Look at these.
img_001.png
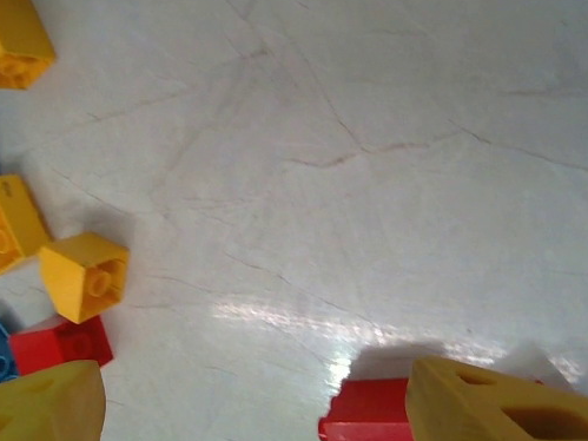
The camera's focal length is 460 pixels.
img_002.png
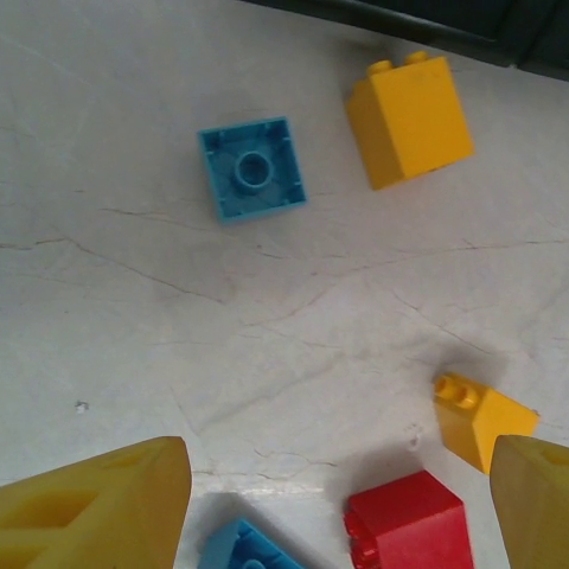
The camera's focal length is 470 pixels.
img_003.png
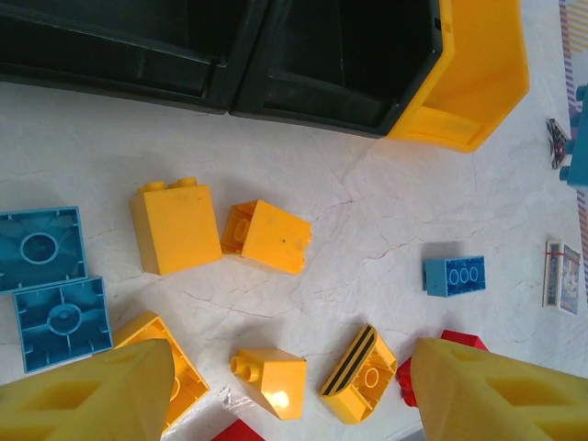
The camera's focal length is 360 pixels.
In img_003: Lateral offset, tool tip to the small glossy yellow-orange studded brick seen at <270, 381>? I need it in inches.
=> left by 0.4 inches
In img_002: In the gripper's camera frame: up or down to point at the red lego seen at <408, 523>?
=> down
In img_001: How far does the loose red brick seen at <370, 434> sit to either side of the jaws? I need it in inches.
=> right by 1.7 inches
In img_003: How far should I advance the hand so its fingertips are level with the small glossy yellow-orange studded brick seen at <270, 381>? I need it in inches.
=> approx. 2.6 inches
